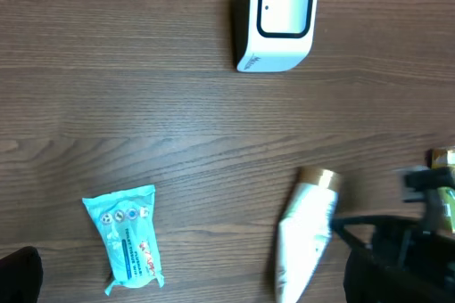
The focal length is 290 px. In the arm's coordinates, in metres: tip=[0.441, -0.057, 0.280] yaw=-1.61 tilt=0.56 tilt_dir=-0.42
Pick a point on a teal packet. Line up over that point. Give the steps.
Teal packet: pixel (120, 209)
Where the gripper would land: (138, 200)
Gap right in the picture ≈ -0.021 m
Gap up in the picture ≈ -0.011 m
Picture right, in the arm's axes = (cos(yaw), sin(yaw)) = (cos(-1.61), sin(-1.61)) = (-0.039, -0.999)
Picture up, in the arm's axes = (-sin(yaw), cos(yaw)) = (0.999, -0.039)
Move = gap right * picture right + gap up * picture up = -0.021 * (-0.039, -0.999) + (-0.011) * (0.999, -0.039) = (-0.010, 0.021) m
Goal = tip + move = (0.441, -0.057) + (-0.010, 0.021) = (0.431, -0.036) m
Distance to move = sqrt((-0.010)^2 + 0.021^2) = 0.023 m
Lined up already (within 0.02 m)? 0.023 >= 0.02, so no
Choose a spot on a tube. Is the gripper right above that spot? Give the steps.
Tube: pixel (305, 233)
Where the gripper would land: (138, 200)
Gap right in the picture ≈ 0.224 m
Gap up in the picture ≈ -0.044 m
Picture right, in the arm's axes = (cos(yaw), sin(yaw)) = (cos(-1.61), sin(-1.61)) = (-0.039, -0.999)
Picture up, in the arm's axes = (-sin(yaw), cos(yaw)) = (0.999, -0.039)
Move = gap right * picture right + gap up * picture up = 0.224 * (-0.039, -0.999) + (-0.044) * (0.999, -0.039) = (-0.053, -0.222) m
Goal = tip + move = (0.441, -0.057) + (-0.053, -0.222) = (0.388, -0.279) m
Distance to move = sqrt((-0.053)^2 + (-0.222)^2) = 0.228 m
Lined up (within 0.02 m)? 0.228 >= 0.02, so no
